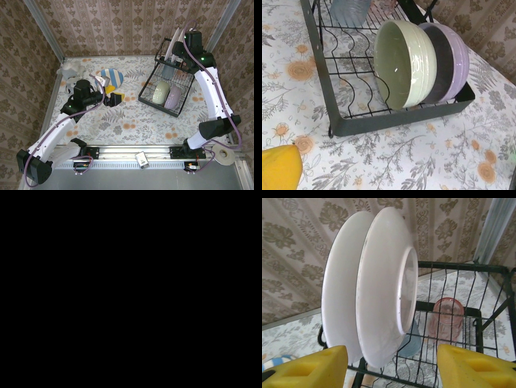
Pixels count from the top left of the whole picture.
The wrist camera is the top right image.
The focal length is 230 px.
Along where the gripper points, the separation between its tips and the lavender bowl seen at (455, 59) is 0.281 metres.
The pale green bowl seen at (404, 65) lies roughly 0.347 metres from the fingertips.
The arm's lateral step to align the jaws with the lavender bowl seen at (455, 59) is 0.068 metres right.
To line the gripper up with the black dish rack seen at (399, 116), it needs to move 0.024 metres left.
